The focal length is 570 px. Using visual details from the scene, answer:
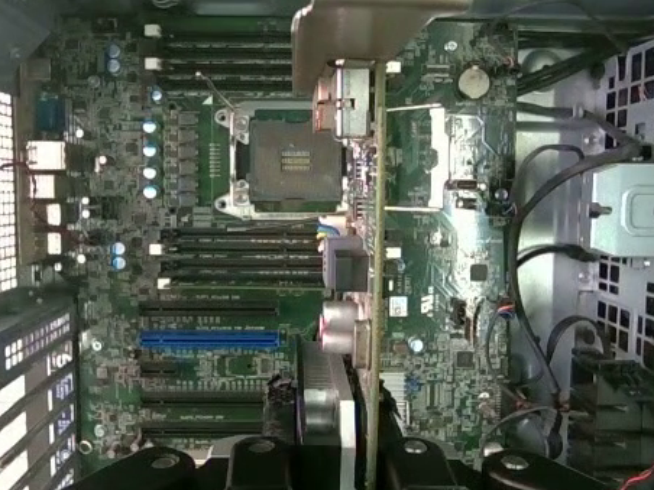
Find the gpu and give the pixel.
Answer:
(372, 242)

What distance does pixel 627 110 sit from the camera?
0.357m

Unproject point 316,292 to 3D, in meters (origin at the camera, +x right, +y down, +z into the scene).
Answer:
(-0.007, 0.031, 0.373)

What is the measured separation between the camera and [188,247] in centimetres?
36.2

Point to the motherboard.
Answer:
(204,168)

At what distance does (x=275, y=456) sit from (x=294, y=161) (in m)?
0.276

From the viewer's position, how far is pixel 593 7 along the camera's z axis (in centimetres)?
34.0

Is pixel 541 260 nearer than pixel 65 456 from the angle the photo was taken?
No

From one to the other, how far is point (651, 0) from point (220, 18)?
0.832 ft

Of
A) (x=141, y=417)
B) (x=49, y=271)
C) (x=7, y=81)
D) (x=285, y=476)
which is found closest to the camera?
(x=285, y=476)

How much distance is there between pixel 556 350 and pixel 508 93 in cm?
17.2

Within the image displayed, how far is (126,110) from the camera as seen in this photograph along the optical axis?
0.355 m

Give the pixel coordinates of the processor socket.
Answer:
(278, 155)

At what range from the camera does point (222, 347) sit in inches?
14.58

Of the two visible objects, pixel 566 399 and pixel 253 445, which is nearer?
pixel 253 445

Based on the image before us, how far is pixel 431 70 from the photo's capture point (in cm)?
36.3

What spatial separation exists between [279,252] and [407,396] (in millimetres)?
128

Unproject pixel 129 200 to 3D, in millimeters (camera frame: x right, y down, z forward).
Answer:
(-127, -29, 361)

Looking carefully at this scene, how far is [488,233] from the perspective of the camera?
376mm

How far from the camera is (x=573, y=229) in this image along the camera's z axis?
39.4 cm
